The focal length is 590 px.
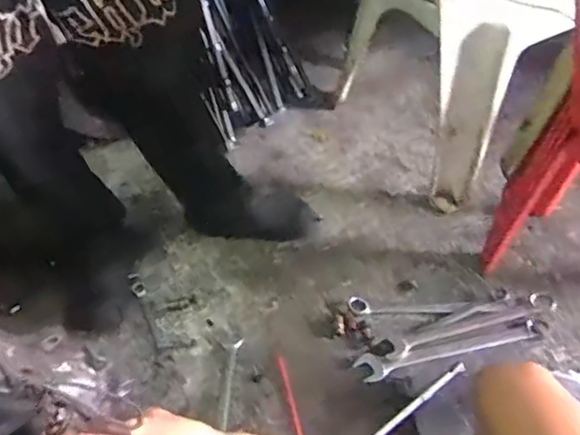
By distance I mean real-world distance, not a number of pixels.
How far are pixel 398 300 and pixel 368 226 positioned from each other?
21.5 cm

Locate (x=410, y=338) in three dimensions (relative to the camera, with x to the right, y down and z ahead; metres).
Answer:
(0.229, 0.231, 1.117)

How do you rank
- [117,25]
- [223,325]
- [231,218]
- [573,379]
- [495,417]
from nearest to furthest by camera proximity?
[495,417] → [117,25] → [573,379] → [223,325] → [231,218]

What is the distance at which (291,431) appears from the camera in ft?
3.290

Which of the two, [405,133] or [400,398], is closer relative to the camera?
[400,398]

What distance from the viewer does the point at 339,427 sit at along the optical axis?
1.007 metres

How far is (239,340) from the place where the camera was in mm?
1143

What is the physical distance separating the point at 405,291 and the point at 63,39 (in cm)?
79.6

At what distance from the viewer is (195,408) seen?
1.040 metres

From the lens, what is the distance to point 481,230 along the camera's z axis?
1.332 m

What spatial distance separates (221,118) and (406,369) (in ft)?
2.531

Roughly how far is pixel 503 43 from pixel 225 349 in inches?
31.38

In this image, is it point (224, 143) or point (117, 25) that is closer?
point (117, 25)

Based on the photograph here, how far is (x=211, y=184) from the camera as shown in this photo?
128.3 cm

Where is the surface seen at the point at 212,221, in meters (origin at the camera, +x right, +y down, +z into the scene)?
(-0.170, 0.009, 1.296)

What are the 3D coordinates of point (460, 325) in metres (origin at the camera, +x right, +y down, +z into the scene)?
(0.331, 0.211, 1.143)

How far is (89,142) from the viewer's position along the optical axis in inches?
59.43

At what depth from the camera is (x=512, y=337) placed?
110.1 cm

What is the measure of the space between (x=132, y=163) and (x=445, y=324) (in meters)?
0.882

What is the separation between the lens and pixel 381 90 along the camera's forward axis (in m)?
1.889

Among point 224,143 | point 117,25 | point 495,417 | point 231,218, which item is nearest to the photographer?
point 495,417

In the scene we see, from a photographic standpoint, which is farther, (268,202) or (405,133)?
(405,133)

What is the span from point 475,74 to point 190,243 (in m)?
0.709
